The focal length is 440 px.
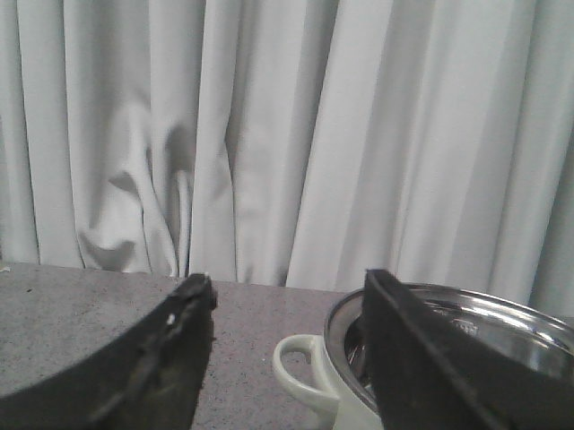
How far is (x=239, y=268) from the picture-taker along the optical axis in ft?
2.355

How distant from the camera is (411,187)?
690 millimetres

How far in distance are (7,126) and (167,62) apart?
242mm

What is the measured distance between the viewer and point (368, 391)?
11.89 inches

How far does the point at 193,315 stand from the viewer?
90mm

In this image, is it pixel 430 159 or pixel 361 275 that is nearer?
pixel 430 159

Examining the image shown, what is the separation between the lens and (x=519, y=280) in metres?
0.711

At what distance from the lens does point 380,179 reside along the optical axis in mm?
671

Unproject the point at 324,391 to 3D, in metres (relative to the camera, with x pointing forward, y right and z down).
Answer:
(0.293, 0.024, 0.128)

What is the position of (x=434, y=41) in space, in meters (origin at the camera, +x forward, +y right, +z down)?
(0.636, 0.210, -0.222)

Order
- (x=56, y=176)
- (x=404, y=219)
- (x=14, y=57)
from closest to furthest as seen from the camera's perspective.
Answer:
(x=14, y=57)
(x=56, y=176)
(x=404, y=219)

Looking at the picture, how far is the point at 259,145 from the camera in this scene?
67.0 cm

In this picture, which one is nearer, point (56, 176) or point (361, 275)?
point (56, 176)

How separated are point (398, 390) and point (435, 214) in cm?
62.4

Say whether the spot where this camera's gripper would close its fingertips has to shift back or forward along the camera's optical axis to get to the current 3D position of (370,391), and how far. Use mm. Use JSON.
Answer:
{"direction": "forward", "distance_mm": 182}

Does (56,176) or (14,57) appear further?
(56,176)

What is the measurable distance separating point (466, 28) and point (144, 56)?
454 millimetres

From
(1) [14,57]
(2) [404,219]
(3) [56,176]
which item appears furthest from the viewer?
(2) [404,219]

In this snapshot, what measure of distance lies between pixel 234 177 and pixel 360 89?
0.232 m

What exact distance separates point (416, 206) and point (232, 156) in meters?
0.295

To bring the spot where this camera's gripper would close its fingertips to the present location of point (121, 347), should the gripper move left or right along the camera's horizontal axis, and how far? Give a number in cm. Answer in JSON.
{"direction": "left", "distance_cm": 2.7}

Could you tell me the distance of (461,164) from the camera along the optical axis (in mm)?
652

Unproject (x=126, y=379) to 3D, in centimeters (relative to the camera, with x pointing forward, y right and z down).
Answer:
(6.3, -2.3, 2.6)

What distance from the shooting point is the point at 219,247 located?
2.267 feet

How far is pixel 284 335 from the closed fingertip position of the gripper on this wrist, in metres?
0.484

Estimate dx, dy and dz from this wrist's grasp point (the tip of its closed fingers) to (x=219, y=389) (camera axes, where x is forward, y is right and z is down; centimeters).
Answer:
(34.9, -7.1, 16.8)

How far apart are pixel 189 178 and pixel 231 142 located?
0.290ft
